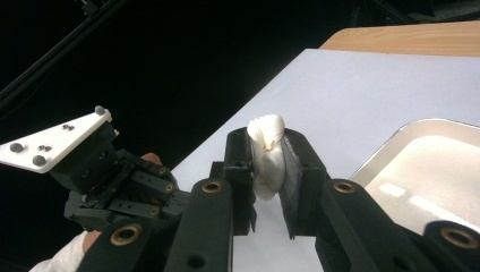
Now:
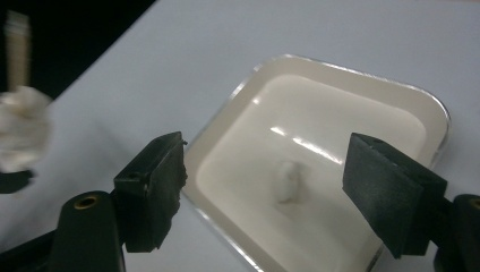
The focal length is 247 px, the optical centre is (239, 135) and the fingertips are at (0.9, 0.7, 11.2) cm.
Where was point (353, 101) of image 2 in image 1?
out of view
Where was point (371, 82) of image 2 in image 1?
out of view
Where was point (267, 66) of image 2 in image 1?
[413, 126]
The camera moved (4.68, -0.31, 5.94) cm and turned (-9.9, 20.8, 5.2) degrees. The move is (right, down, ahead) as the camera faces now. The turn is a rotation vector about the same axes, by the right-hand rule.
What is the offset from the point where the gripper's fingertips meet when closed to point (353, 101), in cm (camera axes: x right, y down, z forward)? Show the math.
Same point in image 1: out of view, so can't triangulate
Depth by eye ≈ 19.1 cm
Right of the camera = (x - centre x) * depth / focal length = (353 - 239) * 19.1 / 247 = 8.8 cm
Down from the camera = (y - centre y) * depth / focal length = (101 - 135) * 19.1 / 247 = -2.6 cm
From the fingertips = (right, down, depth) - fingertips = (8.8, -2.6, 19.1) - (0.9, 0.7, 11.2) = (7.9, -3.3, 7.9) cm
Would closing now pinch that exact spot? no
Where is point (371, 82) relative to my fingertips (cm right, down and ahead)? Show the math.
Same point in image 1: out of view, so can't triangulate
Depth by eye ≈ 17.7 cm
Right of the camera ≈ 9.6 cm
Down from the camera ≈ -3.9 cm
From the fingertips = (right, down, depth) - fingertips = (9.6, -3.9, 17.7) - (0.9, 0.7, 11.2) = (8.7, -4.6, 6.5) cm
Would closing now pinch that exact spot? no
